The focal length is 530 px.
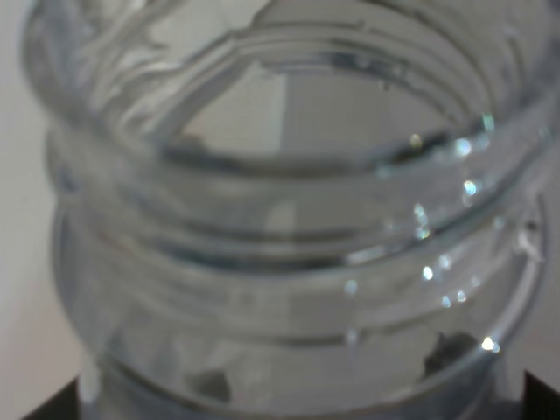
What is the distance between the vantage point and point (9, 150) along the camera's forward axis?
255 millimetres

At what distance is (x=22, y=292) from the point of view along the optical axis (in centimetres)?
29.2

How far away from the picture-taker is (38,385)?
32.2cm

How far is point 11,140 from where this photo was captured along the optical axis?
0.25 m

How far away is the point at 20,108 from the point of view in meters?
0.25

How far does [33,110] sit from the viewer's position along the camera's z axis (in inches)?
10.13

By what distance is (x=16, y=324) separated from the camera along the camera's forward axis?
293 millimetres

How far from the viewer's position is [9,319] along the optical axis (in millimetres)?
288
